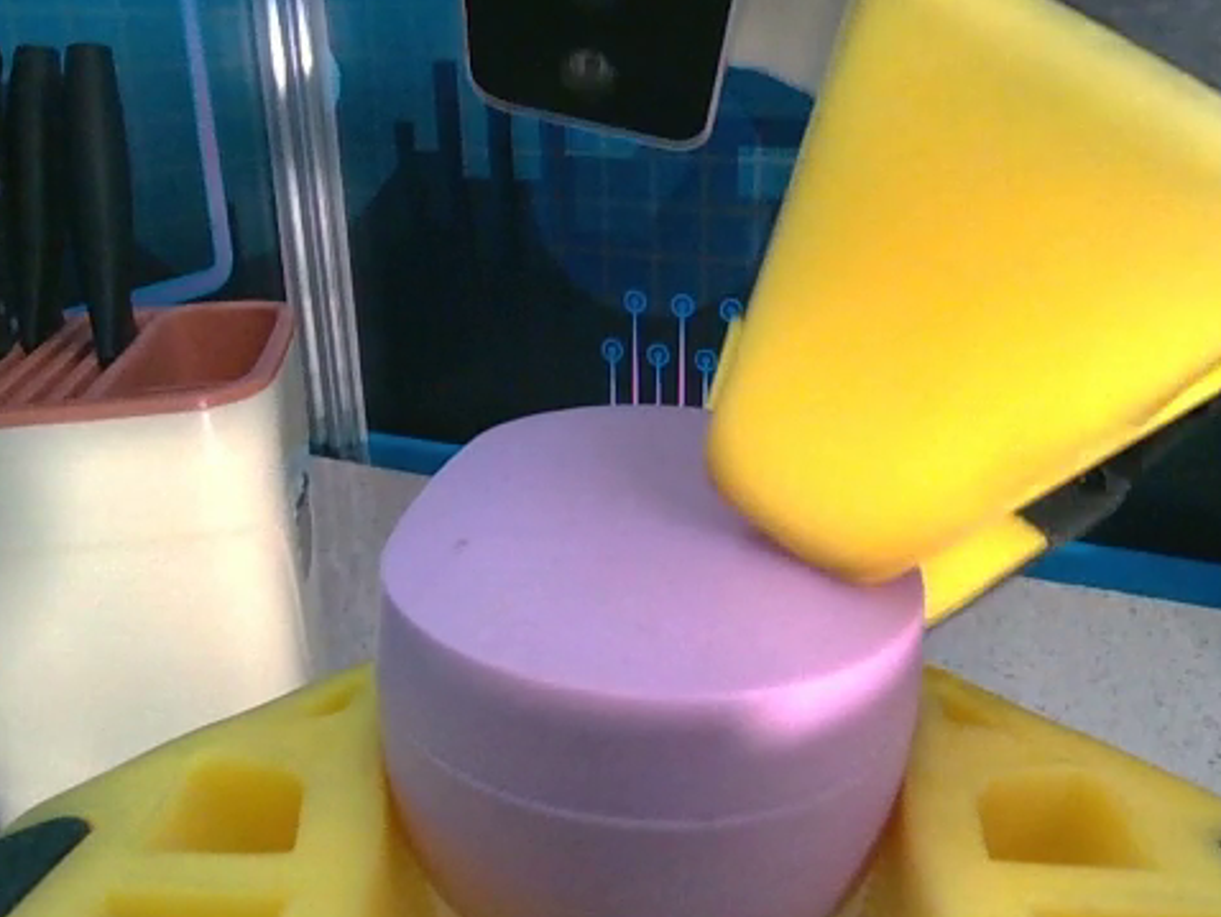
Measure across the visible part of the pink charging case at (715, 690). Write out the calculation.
True size ≈ 3.5 cm
Endpoints: (379, 690), (918, 690)
Size in the image = 918 − 379 = 539 px
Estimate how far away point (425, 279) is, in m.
0.795
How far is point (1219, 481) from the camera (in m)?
0.615
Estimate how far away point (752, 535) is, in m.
0.073
